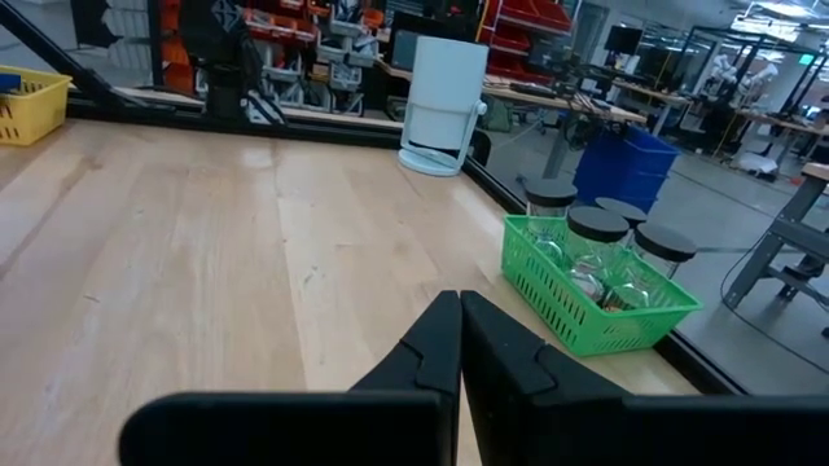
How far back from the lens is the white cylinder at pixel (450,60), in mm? Roughly 572mm
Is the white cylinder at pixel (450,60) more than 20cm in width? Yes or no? No
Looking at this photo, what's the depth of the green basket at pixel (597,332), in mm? Roughly 316mm
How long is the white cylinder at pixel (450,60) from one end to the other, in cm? Roughly 14.8cm
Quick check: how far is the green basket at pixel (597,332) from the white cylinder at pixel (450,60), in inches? Roughly 16.3in
